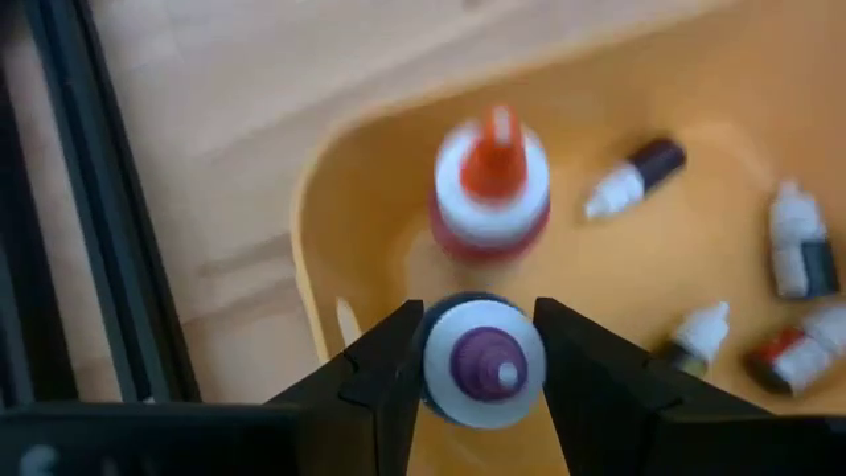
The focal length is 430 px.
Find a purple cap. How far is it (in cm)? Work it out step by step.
Position in the image: (489, 364)
Edge pixels: (451, 364), (526, 364)
Size in the image = 526 − 451 = 75 px
Real size ≈ 1.5 cm
Depth = focal length × real size / size in the image = 430 × 1.5 / 75 = 8.6 cm
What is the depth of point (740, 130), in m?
0.188
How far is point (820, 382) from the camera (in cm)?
16.5
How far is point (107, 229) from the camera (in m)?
0.190
